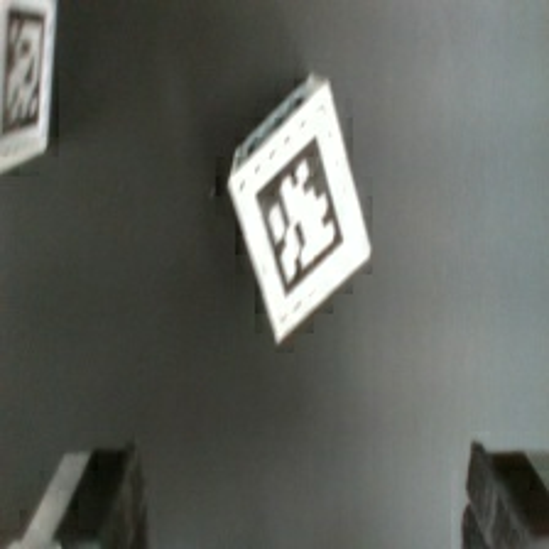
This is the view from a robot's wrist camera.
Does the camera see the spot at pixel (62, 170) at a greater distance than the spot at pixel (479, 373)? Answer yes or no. no
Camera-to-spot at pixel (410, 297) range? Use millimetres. 149 millimeters
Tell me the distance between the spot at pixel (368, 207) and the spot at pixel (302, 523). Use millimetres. 79 millimeters
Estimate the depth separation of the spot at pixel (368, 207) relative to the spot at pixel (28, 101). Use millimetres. 24 millimeters
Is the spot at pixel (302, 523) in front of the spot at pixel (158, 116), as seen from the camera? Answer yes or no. no
